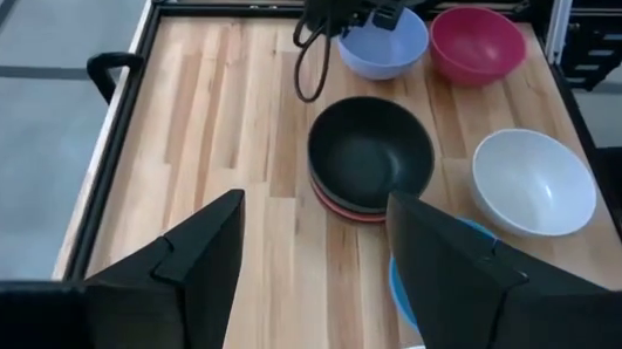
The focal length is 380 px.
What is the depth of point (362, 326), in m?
0.469
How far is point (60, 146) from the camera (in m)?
1.619
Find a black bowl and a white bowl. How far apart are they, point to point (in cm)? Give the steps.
Black bowl: at (370, 142), depth: about 52.1 cm
White bowl: at (532, 186), depth: about 53.9 cm
Gap across the image: about 24.5 cm
Depth gap = 53.9 - 52.1 = 1.8 cm
Total distance = sqrt(gap across the image^2 + depth gap^2) = sqrt(24.5^2 + 1.8^2) = 24.6 cm
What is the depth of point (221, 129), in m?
0.624
